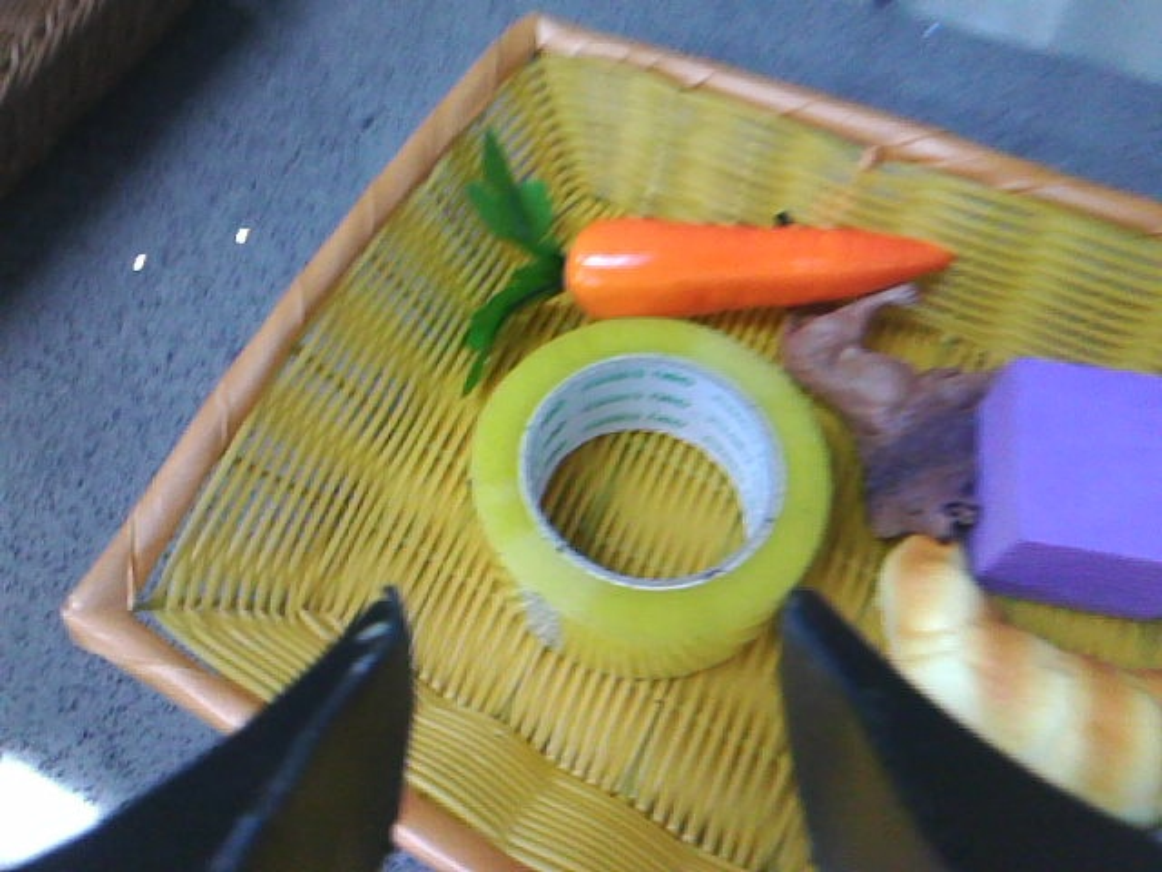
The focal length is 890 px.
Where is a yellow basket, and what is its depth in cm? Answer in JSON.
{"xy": [313, 489], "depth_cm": 30.0}
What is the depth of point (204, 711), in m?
0.230
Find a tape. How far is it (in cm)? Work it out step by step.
Position in the image: (679, 380)
Edges: (592, 325), (720, 660)
Size in the image = √((720 − 592)² + (660 − 325)²) = 359 px
Real size ≈ 11.6 cm
Distance = focal length × real size / size in the image = 890 × 11.6 / 359 = 28.8 cm
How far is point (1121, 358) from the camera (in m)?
0.327
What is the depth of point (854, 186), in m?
0.337
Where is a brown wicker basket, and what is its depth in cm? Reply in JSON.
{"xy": [66, 49], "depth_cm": 36.8}
